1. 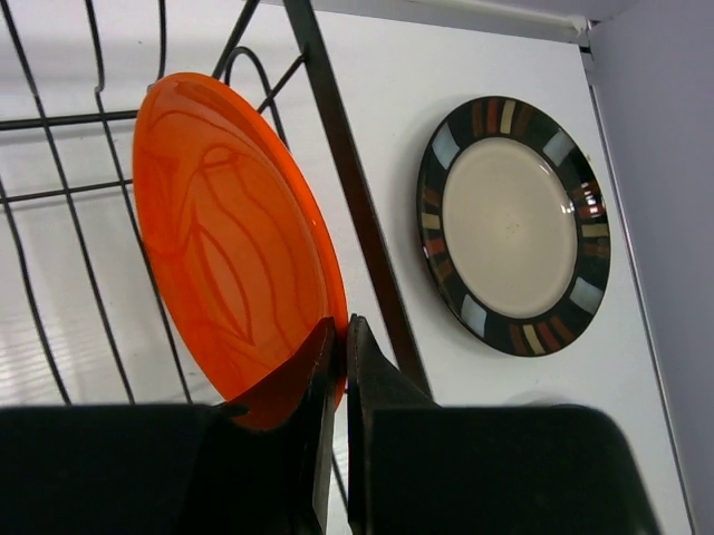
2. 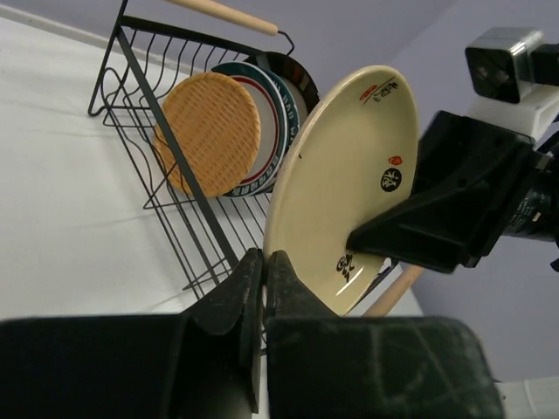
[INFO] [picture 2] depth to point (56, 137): 0.429 m.
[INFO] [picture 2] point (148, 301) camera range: 0.410 m.
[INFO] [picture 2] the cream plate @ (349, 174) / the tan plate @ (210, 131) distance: 0.331 m.
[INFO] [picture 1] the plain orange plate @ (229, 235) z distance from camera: 0.191 m.
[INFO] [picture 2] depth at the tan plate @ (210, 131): 0.484 m.
